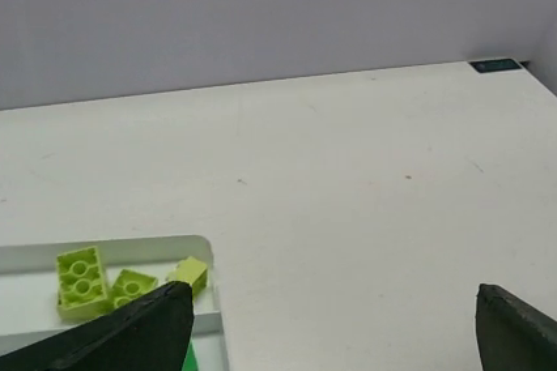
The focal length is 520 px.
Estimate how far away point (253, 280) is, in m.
0.490
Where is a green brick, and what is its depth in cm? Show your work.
Pixel: (81, 277)
Endpoints: (59, 288), (105, 281)
Size in the image = sqrt((105 - 59)^2 + (288 - 281)^2) = 47 px
True size: about 3.7 cm
Depth = focal length * true size / size in the image = 520 * 3.7 / 47 = 40.9 cm
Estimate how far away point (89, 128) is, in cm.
56.2
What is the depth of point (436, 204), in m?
0.621
